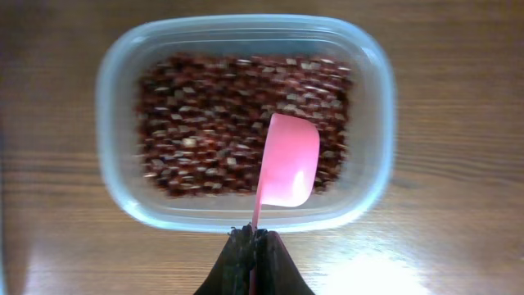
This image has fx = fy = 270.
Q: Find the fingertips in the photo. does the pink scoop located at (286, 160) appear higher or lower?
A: Higher.
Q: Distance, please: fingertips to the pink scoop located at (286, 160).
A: 3.6 centimetres.
